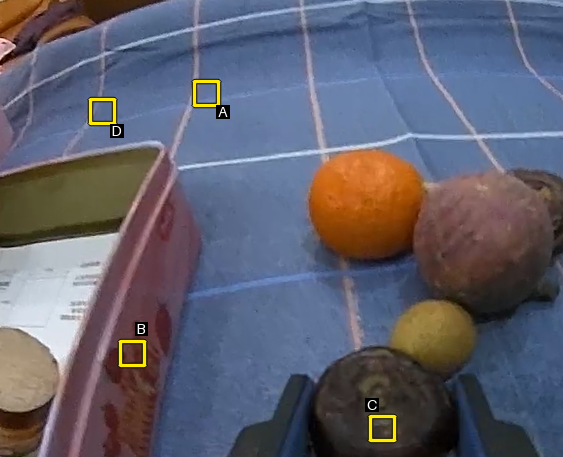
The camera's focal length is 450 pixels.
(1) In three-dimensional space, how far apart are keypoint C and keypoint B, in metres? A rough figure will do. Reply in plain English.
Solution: Around 0.08 m, point to point.
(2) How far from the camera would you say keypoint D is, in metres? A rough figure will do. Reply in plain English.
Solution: I'd estimate 0.34 m.
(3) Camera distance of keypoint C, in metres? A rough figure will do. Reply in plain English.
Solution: About 0.10 m.
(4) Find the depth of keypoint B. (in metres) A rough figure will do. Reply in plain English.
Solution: Roughly 0.13 m from the viewpoint.
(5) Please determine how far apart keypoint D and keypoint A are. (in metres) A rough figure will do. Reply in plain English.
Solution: Approximately 0.09 m.
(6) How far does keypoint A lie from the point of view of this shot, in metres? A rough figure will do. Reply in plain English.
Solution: About 0.33 m.
